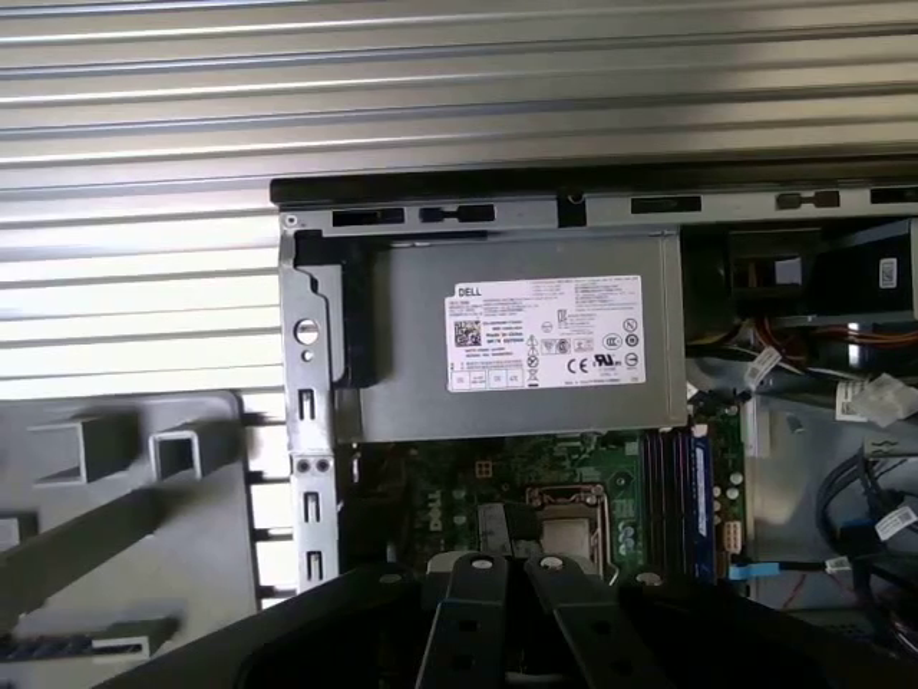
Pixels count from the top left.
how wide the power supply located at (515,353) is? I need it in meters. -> 0.077
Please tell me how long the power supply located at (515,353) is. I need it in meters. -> 0.121
